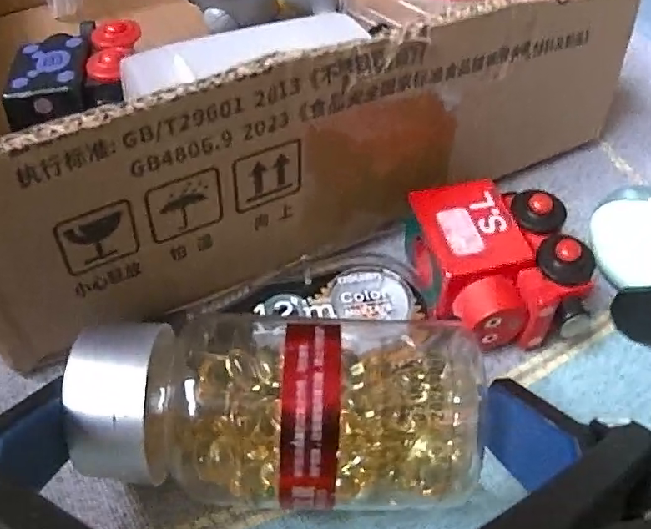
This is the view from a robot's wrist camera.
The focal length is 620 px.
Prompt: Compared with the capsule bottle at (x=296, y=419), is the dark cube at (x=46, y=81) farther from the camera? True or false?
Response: True.

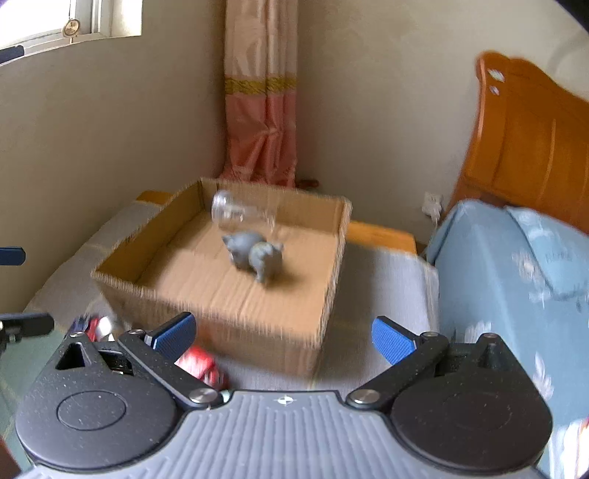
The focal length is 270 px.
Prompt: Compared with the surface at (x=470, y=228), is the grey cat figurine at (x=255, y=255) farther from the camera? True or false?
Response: False.

